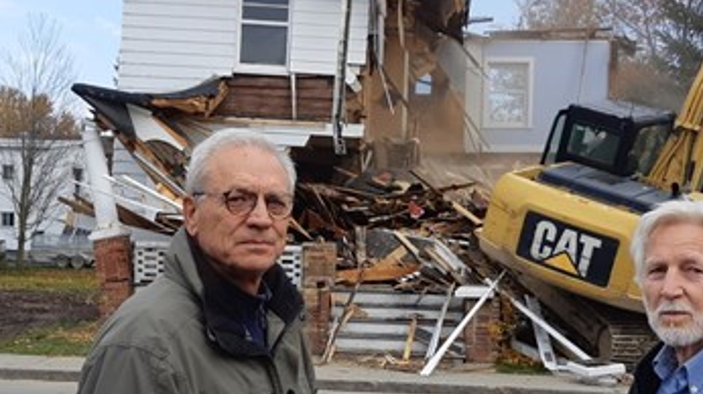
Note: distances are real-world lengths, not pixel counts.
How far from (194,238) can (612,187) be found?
11516mm

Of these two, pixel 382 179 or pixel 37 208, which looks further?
pixel 37 208

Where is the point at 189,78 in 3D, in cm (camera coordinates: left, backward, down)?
(303, -1940, -223)

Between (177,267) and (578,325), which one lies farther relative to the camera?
(578,325)

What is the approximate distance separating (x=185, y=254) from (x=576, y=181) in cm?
1159

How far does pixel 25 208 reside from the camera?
4124 cm

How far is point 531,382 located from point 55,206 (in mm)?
37835

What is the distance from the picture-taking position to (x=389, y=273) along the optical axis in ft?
50.9

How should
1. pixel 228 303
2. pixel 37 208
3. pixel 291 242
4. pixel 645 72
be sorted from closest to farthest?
pixel 228 303, pixel 291 242, pixel 645 72, pixel 37 208

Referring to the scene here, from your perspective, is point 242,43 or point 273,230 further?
point 242,43

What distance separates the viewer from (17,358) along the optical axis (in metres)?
13.6

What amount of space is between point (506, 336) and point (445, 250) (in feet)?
5.46

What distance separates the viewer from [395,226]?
682 inches

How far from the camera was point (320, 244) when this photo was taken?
14822 millimetres

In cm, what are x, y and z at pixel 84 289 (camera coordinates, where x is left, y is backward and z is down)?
(728, -2792, 252)

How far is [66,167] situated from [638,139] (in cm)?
3498

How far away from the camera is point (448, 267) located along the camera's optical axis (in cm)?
1523

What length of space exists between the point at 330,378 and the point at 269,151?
9947 millimetres

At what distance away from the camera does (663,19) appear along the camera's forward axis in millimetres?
37184

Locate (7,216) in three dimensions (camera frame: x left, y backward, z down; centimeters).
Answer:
(1672, -4980, 93)

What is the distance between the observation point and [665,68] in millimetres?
35353

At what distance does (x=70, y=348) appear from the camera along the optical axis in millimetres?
14452

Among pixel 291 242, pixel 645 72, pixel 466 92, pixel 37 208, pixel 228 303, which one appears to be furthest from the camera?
pixel 37 208
